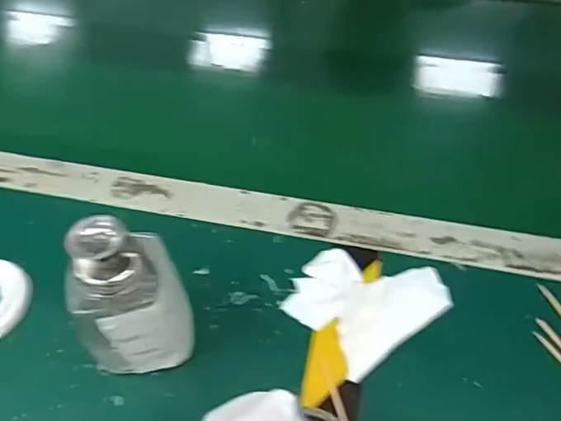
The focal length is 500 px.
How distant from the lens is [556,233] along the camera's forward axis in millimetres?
795

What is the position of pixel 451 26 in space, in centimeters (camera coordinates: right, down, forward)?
(36.2, -38.8, 106.6)

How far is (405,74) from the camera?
1.17 m

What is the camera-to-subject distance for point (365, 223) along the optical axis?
423 mm

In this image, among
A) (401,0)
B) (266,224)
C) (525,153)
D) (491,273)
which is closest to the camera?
(491,273)

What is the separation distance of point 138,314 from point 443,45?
1.00 m

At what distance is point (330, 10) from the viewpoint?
3.829 ft

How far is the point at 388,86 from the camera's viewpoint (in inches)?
47.79

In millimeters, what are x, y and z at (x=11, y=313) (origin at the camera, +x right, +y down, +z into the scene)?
(-200, 76, 375)

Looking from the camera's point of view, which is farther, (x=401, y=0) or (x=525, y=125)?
(x=401, y=0)

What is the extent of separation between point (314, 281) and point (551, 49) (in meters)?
0.63

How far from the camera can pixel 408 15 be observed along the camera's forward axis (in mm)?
1103

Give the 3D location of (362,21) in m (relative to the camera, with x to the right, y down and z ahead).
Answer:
(0.188, -0.433, 1.154)

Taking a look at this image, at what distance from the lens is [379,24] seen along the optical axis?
1143mm

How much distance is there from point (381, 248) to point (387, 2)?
87.2 cm

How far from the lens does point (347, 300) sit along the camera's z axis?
367 millimetres

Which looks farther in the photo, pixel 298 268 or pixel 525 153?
pixel 525 153

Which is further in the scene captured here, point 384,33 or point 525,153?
point 384,33

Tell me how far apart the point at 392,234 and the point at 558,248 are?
13.2 cm

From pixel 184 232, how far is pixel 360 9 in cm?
90.2

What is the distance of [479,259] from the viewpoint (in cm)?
39.3

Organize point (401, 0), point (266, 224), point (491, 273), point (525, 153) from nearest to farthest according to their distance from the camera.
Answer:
point (491, 273) → point (266, 224) → point (525, 153) → point (401, 0)

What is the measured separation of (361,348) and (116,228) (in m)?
0.18
